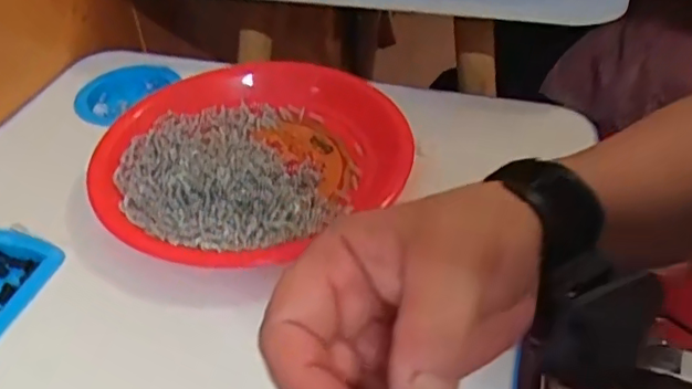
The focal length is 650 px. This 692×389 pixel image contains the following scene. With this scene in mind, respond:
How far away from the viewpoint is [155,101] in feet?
1.79

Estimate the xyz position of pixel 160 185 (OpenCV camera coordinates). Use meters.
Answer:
(-0.132, -0.007, 0.464)

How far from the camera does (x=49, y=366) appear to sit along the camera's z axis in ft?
1.21

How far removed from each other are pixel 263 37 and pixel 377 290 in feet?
1.71

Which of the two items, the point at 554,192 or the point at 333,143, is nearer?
the point at 554,192

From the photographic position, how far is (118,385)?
0.35 m

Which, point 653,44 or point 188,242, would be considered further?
point 653,44

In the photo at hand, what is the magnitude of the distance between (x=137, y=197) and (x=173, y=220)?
4.4 cm

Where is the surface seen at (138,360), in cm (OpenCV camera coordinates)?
(-11.6, 9.3, 36.4)

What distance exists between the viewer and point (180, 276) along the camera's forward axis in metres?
0.39

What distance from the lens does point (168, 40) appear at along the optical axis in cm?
78.2

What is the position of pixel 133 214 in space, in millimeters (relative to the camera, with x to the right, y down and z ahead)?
(-141, 14, 431)

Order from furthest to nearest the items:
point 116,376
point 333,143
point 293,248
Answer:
point 333,143 > point 293,248 > point 116,376

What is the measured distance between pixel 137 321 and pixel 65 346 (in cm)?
4.2

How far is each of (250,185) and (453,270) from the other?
269 mm

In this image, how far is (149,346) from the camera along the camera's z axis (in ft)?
1.22

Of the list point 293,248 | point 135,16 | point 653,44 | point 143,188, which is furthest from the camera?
point 653,44

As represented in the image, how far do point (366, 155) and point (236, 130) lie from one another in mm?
109

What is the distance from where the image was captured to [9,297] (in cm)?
42.0

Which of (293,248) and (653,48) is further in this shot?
(653,48)

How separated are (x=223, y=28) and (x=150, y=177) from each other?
0.31m

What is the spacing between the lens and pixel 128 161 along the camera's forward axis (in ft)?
1.59

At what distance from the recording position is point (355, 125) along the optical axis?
516mm
